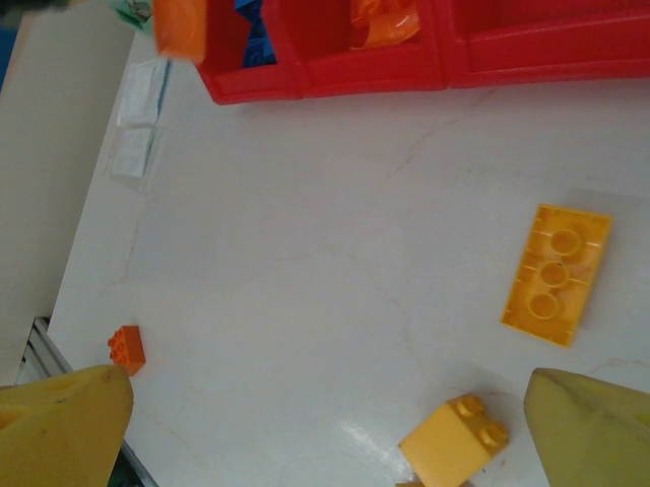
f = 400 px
### If you pan a magnifier downward starting at the photo's top edge, which of the yellow lego at (561, 259) or the orange studded lego at (127, 354) does it pass over first?
The yellow lego.

### Which way, left or right in the camera view, would the yellow lego at (561, 259) need to slide to close the horizontal gap with the orange curved lego at (179, 19)?
Left.

### For a person standing where the camera is and facing the same way, which hand, right or left, is farther from the orange curved lego at (179, 19)?
Right.

### Zoomed in at the bottom of this image and scrolling up, which of the orange curved lego at (179, 19) or the orange studded lego at (127, 354) comes into view first?
The orange studded lego.

### Would a robot be mistaken if it reported that the orange studded lego at (127, 354) appears right of the yellow lego at (561, 259) in the camera image?
Yes.

### Shifting the gripper to the camera's left: is that moving closer to the orange studded lego at (127, 354)?
Yes.

